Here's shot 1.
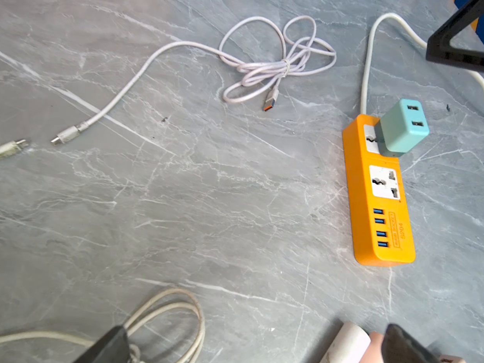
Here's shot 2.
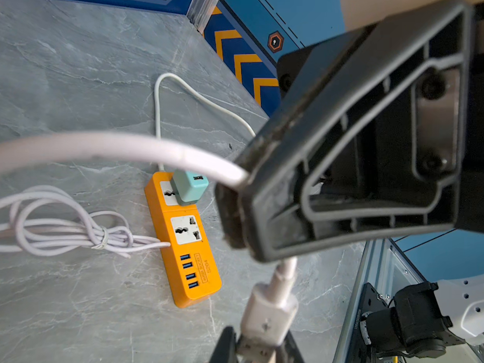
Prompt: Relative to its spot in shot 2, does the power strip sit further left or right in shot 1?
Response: right

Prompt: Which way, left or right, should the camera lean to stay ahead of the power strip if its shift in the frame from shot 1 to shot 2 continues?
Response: left

